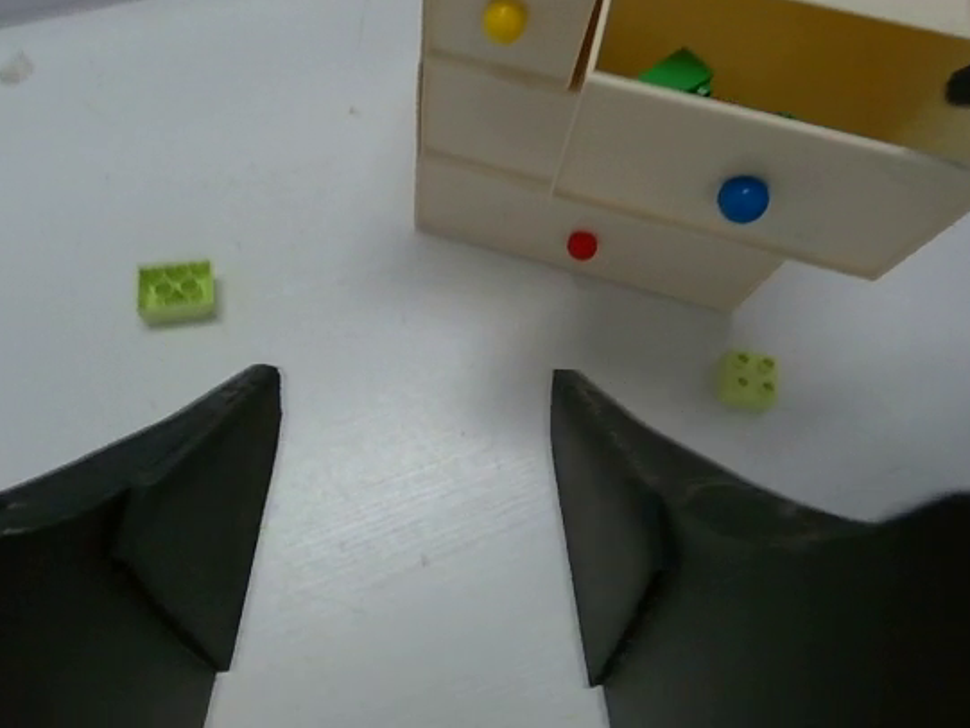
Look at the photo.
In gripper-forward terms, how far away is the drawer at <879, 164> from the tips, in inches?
4.6 in
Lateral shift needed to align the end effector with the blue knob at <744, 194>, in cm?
right 12.4 cm
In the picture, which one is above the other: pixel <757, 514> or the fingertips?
the fingertips
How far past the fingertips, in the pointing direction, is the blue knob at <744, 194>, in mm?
125 mm
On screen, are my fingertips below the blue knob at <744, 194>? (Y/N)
Y
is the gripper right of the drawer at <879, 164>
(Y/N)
N
